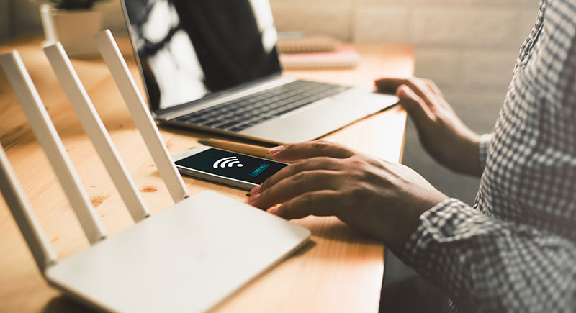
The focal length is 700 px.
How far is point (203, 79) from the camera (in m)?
0.928
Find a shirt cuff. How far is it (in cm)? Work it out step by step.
Pixel: (432, 230)
Edges: (406, 263), (459, 200)
Apparent span = √((459 − 406)² + (263 − 200)²) = 82 px
Physical span ≈ 7.0 cm
Distance = focal length × physical span / apparent span = 700 × 7.0 / 82 = 59.8 cm
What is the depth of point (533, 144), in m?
0.588
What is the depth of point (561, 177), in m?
0.573
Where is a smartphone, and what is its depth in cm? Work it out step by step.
Pixel: (227, 166)
Edges: (175, 160), (287, 165)
Apparent span = √((287 − 175)² + (165 − 160)²) = 112 px
Physical span ≈ 11.2 cm
Distance = focal length × physical span / apparent span = 700 × 11.2 / 112 = 70.0 cm
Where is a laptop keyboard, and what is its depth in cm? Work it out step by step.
Pixel: (261, 105)
Edges: (173, 119), (348, 88)
Apparent span = √((348 − 173)² + (119 − 88)²) = 178 px
Physical span ≈ 23.1 cm
Distance = focal length × physical span / apparent span = 700 × 23.1 / 178 = 90.8 cm
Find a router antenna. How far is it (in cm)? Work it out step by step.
Pixel: (96, 130)
Edges: (50, 45), (142, 218)
Apparent span = √((142 − 50)² + (218 − 45)²) = 196 px
Physical span ≈ 16.0 cm
Distance = focal length × physical span / apparent span = 700 × 16.0 / 196 = 57.1 cm
